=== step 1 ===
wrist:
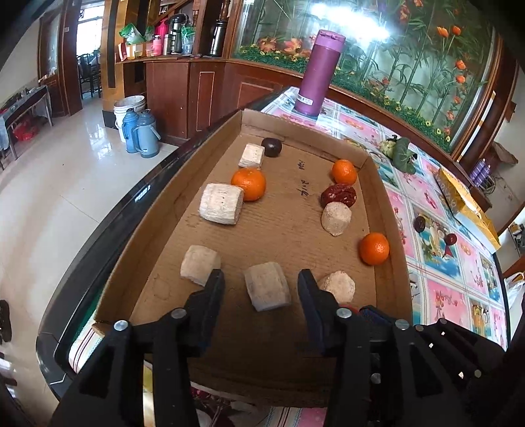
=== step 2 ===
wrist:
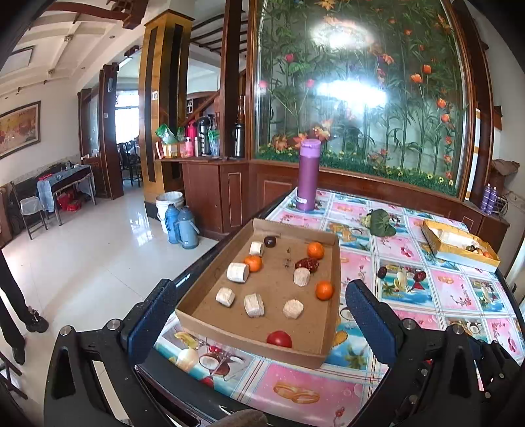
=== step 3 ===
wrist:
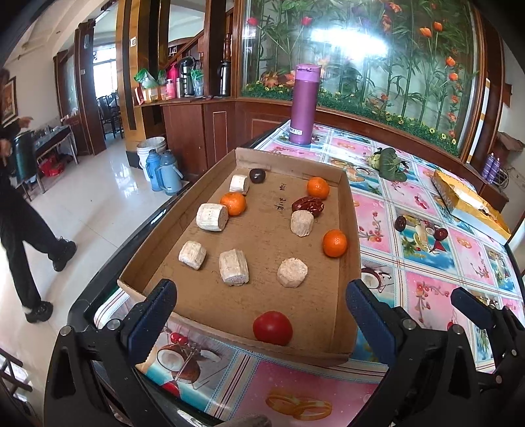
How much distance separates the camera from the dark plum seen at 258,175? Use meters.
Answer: The camera is 0.321 m from the dark plum seen at 258,175.
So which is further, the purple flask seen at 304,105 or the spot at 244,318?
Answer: The farther one is the purple flask seen at 304,105.
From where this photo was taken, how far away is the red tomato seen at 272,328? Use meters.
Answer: It's about 0.138 m away.
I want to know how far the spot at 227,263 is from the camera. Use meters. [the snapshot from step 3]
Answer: About 0.180 m.
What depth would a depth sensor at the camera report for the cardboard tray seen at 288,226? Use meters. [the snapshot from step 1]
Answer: The cardboard tray seen at 288,226 sits about 0.185 m away.
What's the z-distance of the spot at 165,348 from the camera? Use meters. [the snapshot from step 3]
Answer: 0.134 m or so.
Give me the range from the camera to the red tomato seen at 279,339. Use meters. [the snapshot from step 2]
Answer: The red tomato seen at 279,339 sits about 0.213 m away.
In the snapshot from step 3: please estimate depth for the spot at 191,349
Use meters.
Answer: 0.138 m from the camera.
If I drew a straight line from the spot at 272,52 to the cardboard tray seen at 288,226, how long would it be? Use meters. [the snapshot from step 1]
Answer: Around 1.335 m.
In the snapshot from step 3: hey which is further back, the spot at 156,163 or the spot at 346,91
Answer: The spot at 156,163 is the more distant one.
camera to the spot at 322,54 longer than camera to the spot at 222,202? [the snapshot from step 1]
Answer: yes
